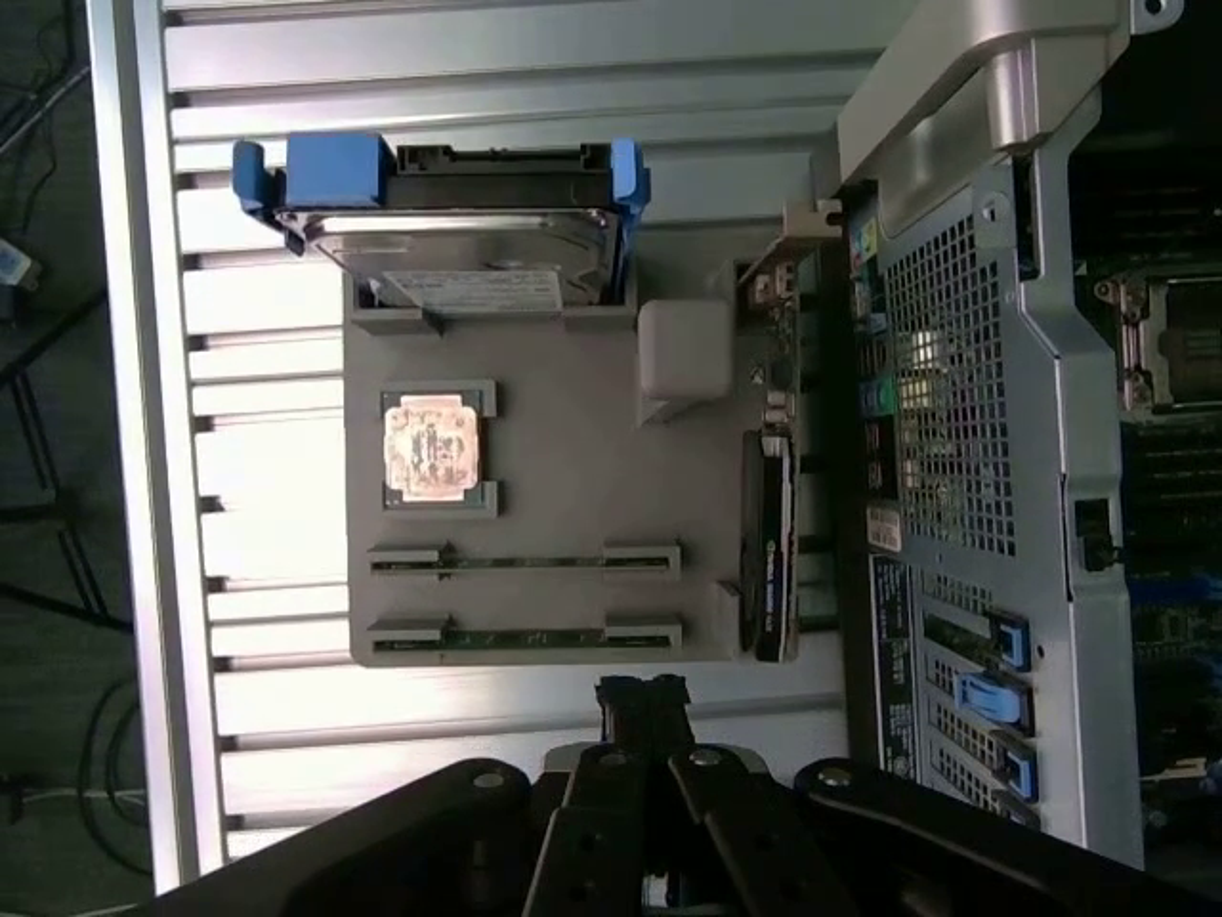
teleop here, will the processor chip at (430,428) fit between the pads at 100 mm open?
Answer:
Yes
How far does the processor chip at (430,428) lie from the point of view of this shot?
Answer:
About 35.0 cm from the camera.
